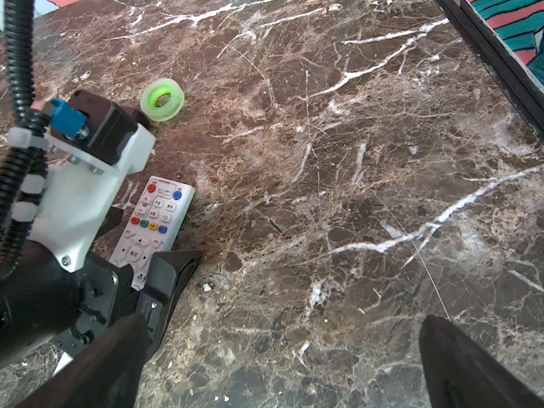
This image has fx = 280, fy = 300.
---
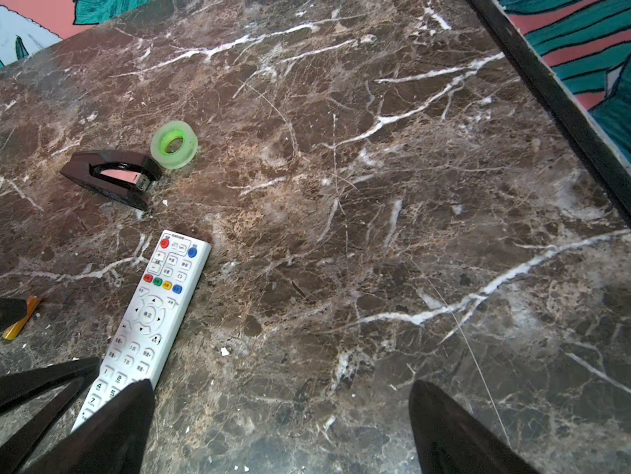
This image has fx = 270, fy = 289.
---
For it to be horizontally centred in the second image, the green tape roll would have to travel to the right.
